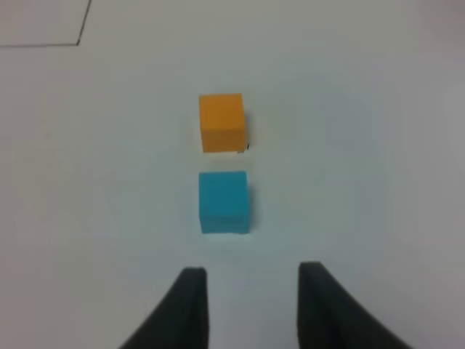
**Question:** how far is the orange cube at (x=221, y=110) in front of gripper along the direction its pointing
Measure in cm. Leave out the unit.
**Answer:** 30

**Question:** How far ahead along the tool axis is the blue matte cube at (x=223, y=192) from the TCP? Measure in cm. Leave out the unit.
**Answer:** 23

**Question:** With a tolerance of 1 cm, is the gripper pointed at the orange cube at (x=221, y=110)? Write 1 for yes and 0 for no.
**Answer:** 0

